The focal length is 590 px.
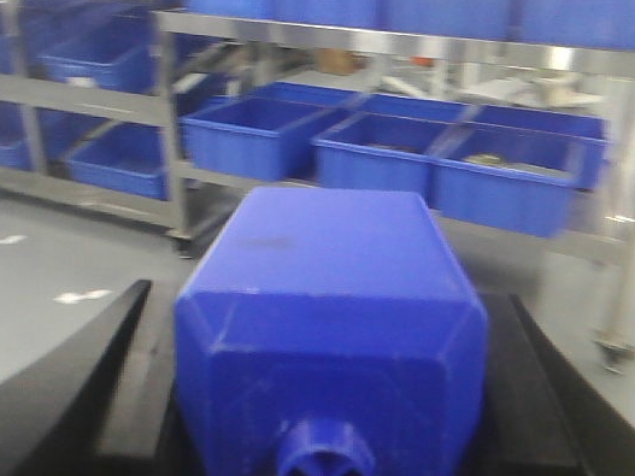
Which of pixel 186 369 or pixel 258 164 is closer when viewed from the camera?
pixel 186 369

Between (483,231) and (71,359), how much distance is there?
1615 mm

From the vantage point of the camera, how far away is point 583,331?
1863 mm

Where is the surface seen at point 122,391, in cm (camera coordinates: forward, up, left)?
(8.7, -2.2, 2.8)

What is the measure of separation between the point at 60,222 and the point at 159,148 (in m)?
0.531

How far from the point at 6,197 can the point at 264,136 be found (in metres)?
1.602

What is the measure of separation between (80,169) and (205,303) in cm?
250.2

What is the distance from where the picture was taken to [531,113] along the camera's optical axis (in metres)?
2.129

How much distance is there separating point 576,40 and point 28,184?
86.55 inches

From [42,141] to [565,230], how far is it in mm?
2052

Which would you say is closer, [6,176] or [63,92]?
[63,92]

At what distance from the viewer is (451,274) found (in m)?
0.090

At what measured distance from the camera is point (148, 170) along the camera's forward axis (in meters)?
2.417

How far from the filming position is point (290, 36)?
1.728 meters

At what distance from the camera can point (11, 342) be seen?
180.0 cm

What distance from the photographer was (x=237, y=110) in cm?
219.2

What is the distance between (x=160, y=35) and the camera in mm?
1880

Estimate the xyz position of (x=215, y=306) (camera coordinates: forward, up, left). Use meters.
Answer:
(0.082, -0.009, 0.014)

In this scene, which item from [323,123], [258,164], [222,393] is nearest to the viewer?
[222,393]

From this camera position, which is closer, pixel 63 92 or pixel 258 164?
pixel 258 164

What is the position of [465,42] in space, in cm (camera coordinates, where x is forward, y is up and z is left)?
(153.0, 51.0, -38.7)

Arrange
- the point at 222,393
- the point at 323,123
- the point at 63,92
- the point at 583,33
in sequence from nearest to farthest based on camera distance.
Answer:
the point at 222,393 < the point at 583,33 < the point at 323,123 < the point at 63,92

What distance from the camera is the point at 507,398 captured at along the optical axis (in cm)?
8.4
